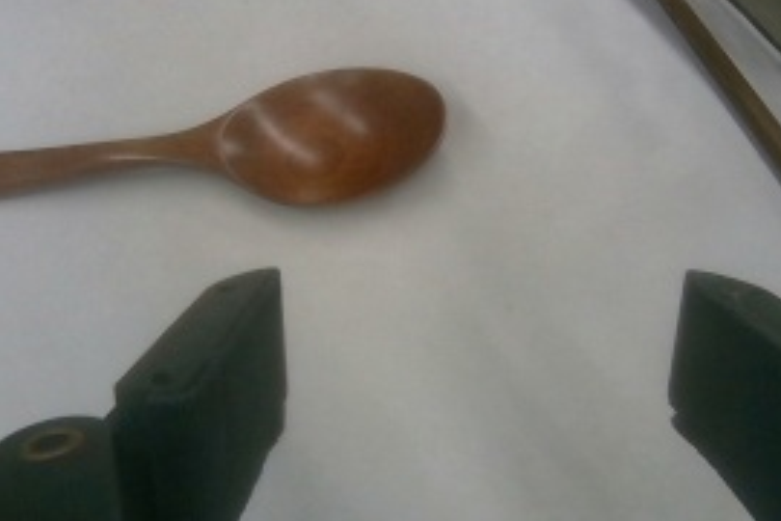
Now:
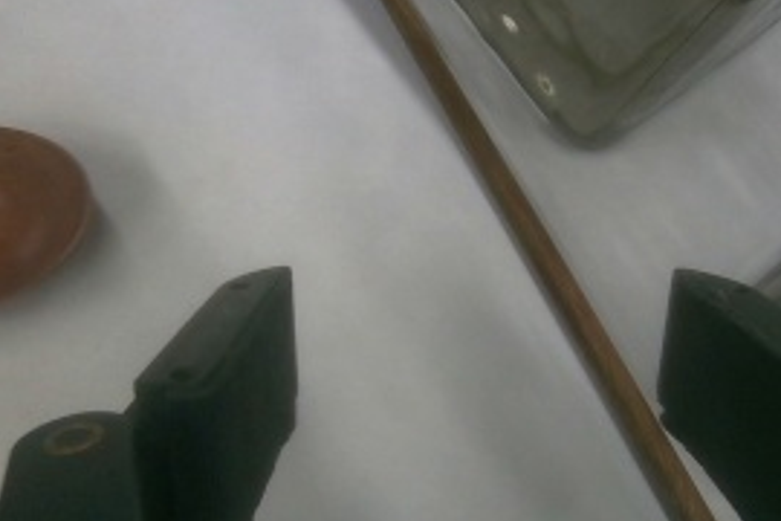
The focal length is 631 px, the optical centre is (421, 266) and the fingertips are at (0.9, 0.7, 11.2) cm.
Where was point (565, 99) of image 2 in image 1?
out of view
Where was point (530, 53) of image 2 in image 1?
[767, 7]
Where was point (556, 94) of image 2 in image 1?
out of view
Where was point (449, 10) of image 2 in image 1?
out of view
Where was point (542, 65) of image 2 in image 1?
[776, 16]
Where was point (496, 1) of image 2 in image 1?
out of view
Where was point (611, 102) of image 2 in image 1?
out of view
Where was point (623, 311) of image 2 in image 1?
out of view
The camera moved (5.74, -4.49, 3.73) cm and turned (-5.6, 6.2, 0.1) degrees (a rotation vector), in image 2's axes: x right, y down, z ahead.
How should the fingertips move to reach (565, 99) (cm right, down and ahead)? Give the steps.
In image 1: out of view, so can't triangulate
Depth ≈ 14.1 cm
Right of the camera = (x - centre x) · depth / focal length = (565 - 421) · 14.1 / 631 = 3.2 cm
Down from the camera = (y - centre y) · depth / focal length = (99 - 266) · 14.1 / 631 = -3.7 cm
Offset = (right, down, depth) - fingertips = (3.2, -3.7, 14.1) - (0.9, 0.7, 11.2) = (2.3, -4.4, 2.9) cm
If I closed now, would that point be between the fingertips? no
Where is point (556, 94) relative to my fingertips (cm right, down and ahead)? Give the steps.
In image 1: out of view, so can't triangulate
Depth ≈ 14.2 cm
Right of the camera = (x - centre x) · depth / focal length = (556 - 421) · 14.2 / 631 = 3.0 cm
Down from the camera = (y - centre y) · depth / focal length = (94 - 266) · 14.2 / 631 = -3.9 cm
Offset = (right, down, depth) - fingertips = (3.0, -3.9, 14.2) - (0.9, 0.7, 11.2) = (2.1, -4.6, 3.0) cm
If I closed now, would that point be between the fingertips? no
